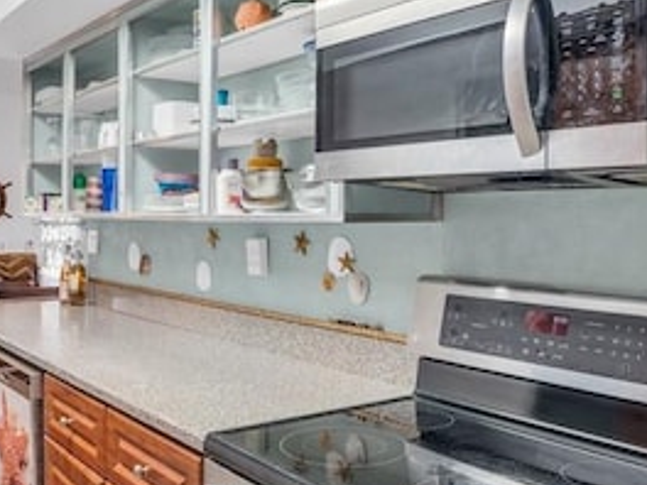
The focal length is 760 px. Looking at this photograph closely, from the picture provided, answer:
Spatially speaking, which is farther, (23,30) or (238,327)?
(23,30)

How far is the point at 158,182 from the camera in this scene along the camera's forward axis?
2677 mm

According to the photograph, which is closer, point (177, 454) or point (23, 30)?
point (177, 454)

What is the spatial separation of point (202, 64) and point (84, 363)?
36.3 inches

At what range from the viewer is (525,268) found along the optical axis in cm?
165

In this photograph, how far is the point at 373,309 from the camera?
203 cm

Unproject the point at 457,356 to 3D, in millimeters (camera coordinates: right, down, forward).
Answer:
(291, 247, 1669)

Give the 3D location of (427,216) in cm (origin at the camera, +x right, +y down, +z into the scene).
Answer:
(25, -6, 184)

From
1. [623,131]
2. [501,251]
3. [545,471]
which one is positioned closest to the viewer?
[623,131]

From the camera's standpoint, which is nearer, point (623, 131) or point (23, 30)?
point (623, 131)

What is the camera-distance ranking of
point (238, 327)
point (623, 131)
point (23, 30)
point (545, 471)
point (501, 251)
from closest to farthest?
point (623, 131)
point (545, 471)
point (501, 251)
point (238, 327)
point (23, 30)

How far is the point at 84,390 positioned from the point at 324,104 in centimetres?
95

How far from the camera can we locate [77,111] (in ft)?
10.8

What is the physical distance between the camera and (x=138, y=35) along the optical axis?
9.21 feet

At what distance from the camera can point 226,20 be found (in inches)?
93.9

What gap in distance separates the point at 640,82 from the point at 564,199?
19.3 inches

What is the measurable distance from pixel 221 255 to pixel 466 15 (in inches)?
60.3

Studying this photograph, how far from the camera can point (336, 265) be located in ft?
6.98

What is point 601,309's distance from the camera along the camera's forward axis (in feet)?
4.71

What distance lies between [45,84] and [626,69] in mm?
3424

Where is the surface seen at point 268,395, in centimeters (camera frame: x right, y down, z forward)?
(-13, 36, 181)

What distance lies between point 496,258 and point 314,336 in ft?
2.21

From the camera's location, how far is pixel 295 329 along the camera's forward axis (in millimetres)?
2264
